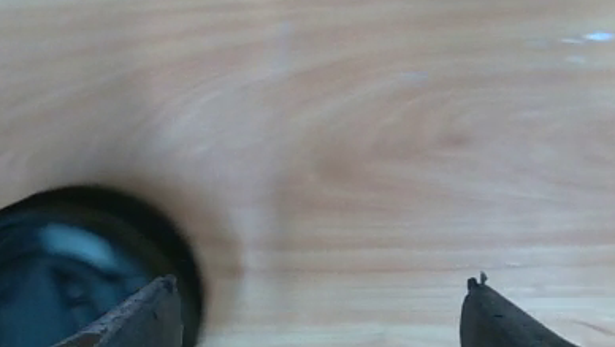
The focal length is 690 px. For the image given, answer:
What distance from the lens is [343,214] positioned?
28.8 centimetres

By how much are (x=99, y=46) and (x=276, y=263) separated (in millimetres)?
115

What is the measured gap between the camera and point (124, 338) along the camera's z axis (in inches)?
4.23

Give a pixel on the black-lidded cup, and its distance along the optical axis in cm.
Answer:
[54, 284], 23.4 cm

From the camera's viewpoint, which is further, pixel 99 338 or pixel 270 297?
pixel 270 297

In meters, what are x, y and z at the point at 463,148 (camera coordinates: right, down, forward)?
(0.065, -0.010, 0.285)

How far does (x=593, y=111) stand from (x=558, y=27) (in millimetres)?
38

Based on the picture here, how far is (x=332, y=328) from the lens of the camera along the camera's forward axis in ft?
0.95

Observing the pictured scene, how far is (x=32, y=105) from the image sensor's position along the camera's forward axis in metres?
0.29

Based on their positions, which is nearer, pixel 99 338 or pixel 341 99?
pixel 99 338

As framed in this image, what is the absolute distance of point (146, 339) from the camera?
119mm

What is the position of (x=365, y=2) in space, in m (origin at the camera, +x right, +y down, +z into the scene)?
(0.024, -0.069, 0.282)

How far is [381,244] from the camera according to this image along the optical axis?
0.29 m

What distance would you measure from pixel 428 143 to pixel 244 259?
0.299 feet

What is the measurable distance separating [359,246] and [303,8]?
0.10m

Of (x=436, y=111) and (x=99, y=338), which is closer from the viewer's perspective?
(x=99, y=338)

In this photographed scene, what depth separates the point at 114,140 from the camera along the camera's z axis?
287mm

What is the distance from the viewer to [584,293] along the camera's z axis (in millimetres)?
287
